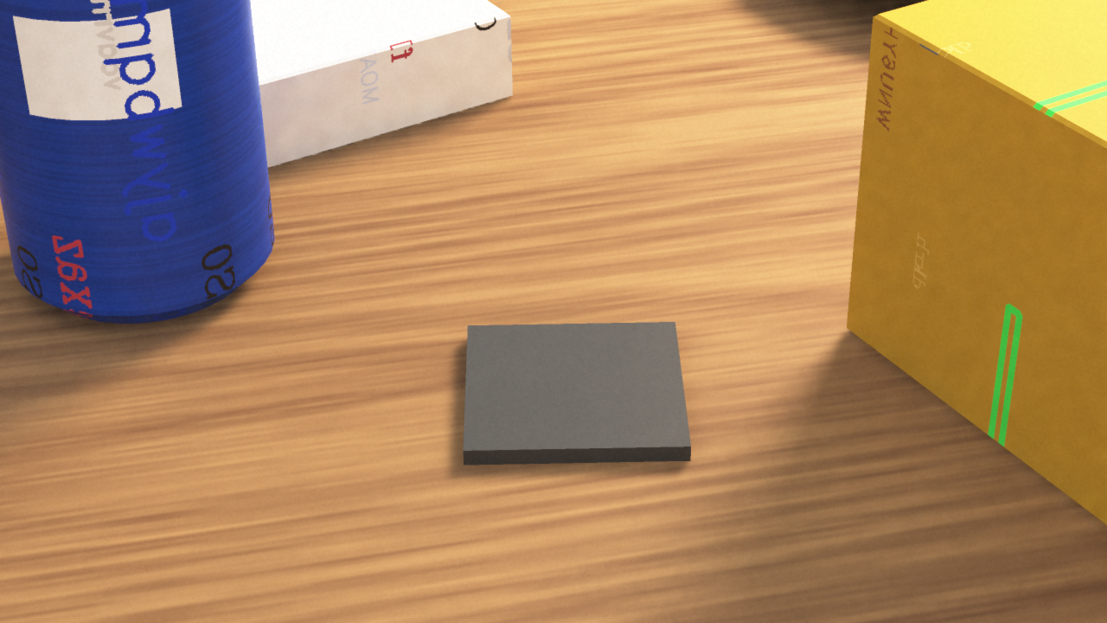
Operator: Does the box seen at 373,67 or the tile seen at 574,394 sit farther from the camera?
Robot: box
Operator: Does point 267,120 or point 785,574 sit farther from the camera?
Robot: point 267,120
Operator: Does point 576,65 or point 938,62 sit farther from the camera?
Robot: point 576,65
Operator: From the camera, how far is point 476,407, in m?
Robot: 0.419
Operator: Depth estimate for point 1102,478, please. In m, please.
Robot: 0.385
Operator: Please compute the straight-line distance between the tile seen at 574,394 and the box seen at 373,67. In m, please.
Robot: 0.138
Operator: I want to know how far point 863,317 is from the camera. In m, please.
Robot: 0.442
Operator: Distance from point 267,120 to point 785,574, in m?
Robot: 0.204
